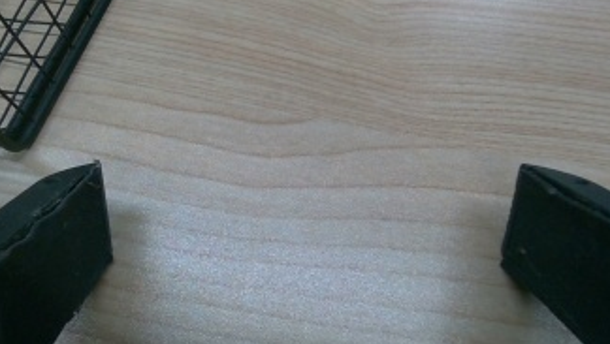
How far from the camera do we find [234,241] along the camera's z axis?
97mm

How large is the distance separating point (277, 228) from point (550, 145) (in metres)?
0.08

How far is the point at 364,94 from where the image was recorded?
11.7 centimetres

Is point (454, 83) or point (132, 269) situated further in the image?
point (454, 83)

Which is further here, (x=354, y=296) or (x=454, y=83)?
(x=454, y=83)

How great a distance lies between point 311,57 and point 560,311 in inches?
3.36

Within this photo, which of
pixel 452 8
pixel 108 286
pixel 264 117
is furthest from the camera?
pixel 452 8

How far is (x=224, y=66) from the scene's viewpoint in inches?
4.63

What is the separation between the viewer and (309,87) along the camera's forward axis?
11.7cm

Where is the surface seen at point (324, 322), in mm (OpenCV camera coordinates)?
(4, 33, 92)

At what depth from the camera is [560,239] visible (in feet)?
0.25

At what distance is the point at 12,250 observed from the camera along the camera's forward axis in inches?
2.11

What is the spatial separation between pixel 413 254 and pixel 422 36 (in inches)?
2.69

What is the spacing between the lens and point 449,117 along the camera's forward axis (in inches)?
4.58

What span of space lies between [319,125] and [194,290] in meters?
0.05

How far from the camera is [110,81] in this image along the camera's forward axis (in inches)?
4.44

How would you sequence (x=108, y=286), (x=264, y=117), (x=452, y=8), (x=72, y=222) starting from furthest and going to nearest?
(x=452, y=8), (x=264, y=117), (x=108, y=286), (x=72, y=222)

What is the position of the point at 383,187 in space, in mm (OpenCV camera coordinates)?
(19, 4, 106)

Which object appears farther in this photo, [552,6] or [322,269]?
[552,6]

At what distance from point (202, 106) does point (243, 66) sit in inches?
0.70

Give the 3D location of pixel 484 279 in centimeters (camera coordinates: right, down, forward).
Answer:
(4.1, 2.5, 9.9)

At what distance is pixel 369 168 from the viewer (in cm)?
10.8

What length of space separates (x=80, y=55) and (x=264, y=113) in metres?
0.06
